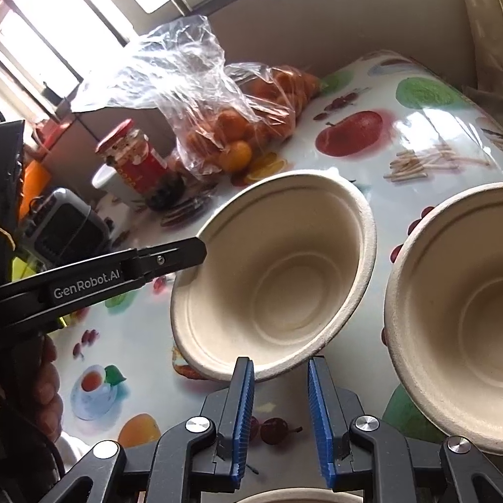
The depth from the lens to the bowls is 211 mm.
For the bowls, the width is 130 mm.
